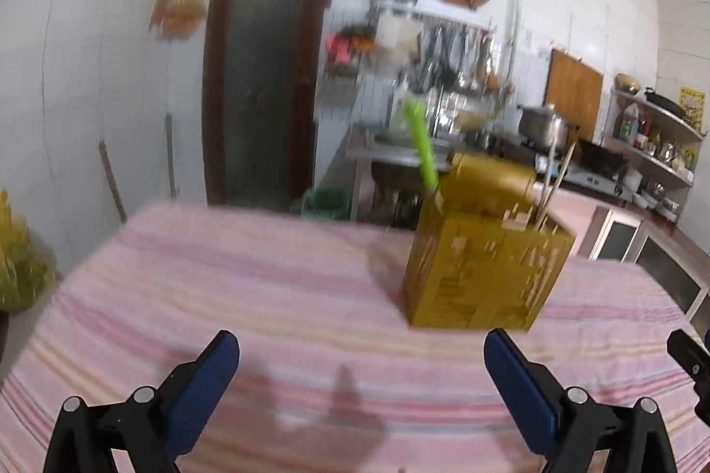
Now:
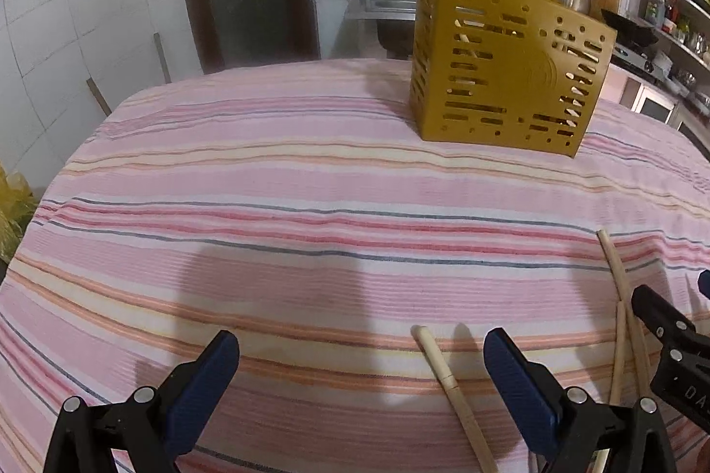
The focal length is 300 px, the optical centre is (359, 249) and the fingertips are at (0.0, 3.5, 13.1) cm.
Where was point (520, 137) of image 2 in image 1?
[486, 322]
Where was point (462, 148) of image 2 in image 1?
[440, 335]
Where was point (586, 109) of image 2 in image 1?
[541, 294]
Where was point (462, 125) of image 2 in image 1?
[442, 318]
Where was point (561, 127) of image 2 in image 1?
[520, 311]
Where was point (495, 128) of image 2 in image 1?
[467, 318]
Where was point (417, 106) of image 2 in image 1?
[409, 294]
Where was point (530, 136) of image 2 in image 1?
[493, 321]
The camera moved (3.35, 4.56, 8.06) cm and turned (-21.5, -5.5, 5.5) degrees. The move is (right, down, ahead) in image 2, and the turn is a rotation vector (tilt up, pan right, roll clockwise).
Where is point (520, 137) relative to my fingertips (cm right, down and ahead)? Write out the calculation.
In image 1: (486, 322)
Lens distortion: too large to triangulate
Estimated depth: about 20.7 cm
Right of the camera: about 13.2 cm
Down from the camera: about -9.2 cm
Offset = (right, down, depth) - fingertips = (13.2, -9.2, 20.7) - (0.0, 3.5, 13.1) = (13.2, -12.7, 7.6) cm
If I closed now, would that point be between the fingertips? no
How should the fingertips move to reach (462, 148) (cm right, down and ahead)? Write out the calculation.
In image 1: (440, 335)
Lens distortion: too large to triangulate
Estimated depth: about 20.9 cm
Right of the camera: about 7.8 cm
Down from the camera: about -7.6 cm
Offset = (right, down, depth) - fingertips = (7.8, -7.6, 20.9) - (0.0, 3.5, 13.1) = (7.8, -11.1, 7.8) cm
If I closed now, would that point be between the fingertips? no
